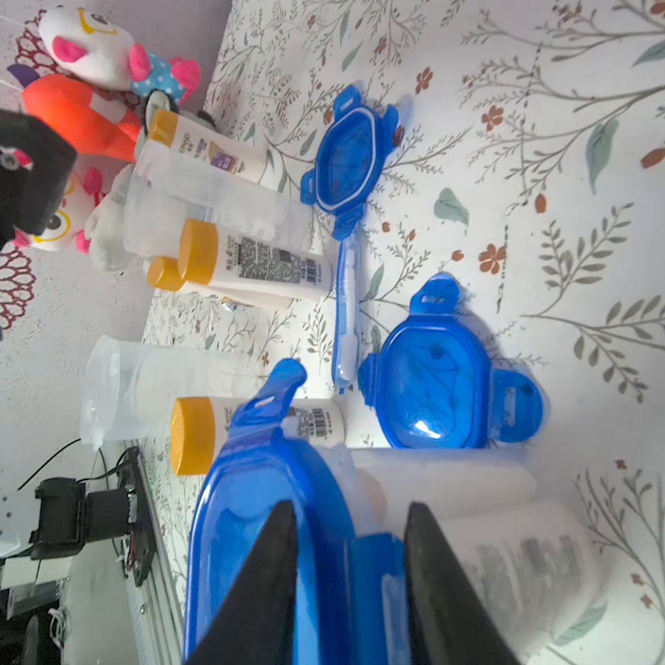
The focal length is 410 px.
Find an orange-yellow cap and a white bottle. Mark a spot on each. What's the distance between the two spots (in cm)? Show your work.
Orange-yellow cap: pixel (198, 238), depth ≈ 27.6 cm
White bottle: pixel (227, 259), depth ≈ 28.7 cm
Gap across the image ≈ 2.0 cm
Depth gap = 28.7 - 27.6 = 1.1 cm
Total distance = √(gap across the image² + depth gap²) = √(2.0² + 1.1²) = 2.3 cm
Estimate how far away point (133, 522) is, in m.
0.61
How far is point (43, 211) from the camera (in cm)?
16.3
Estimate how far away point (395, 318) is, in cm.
28.5
